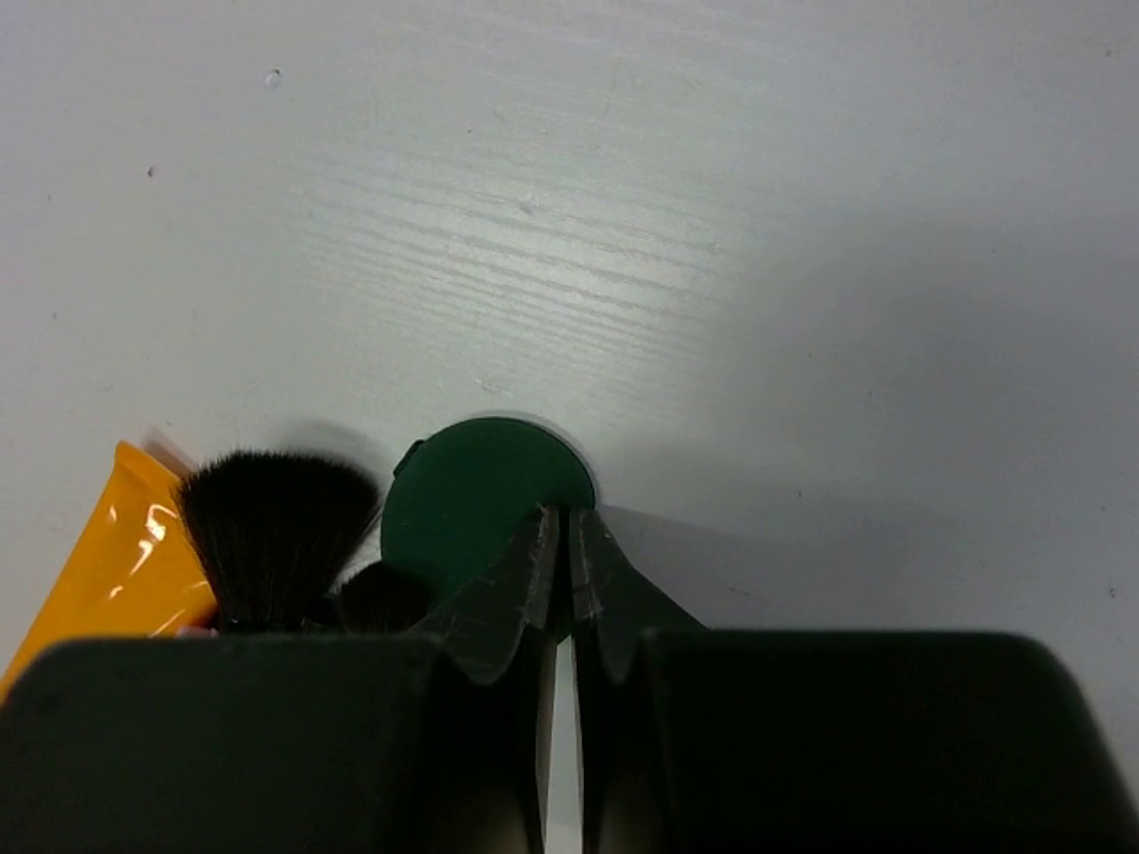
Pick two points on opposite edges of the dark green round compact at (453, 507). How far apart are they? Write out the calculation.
Real size ~ 4.8 cm
Edges: (382, 554), (561, 437)
Apparent size = sqrt((561 - 382)**2 + (554 - 437)**2) = 214 px
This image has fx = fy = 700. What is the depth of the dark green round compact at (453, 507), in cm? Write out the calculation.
Depth = focal length * real size / apparent size = 700 * 4.8 / 214 = 15.7 cm
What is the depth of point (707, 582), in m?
0.146
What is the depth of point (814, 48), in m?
0.129
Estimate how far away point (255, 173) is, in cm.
15.8
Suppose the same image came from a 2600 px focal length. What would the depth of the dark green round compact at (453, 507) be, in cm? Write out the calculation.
Depth = focal length * real size / apparent size = 2600 * 4.8 / 214 = 58.3 cm
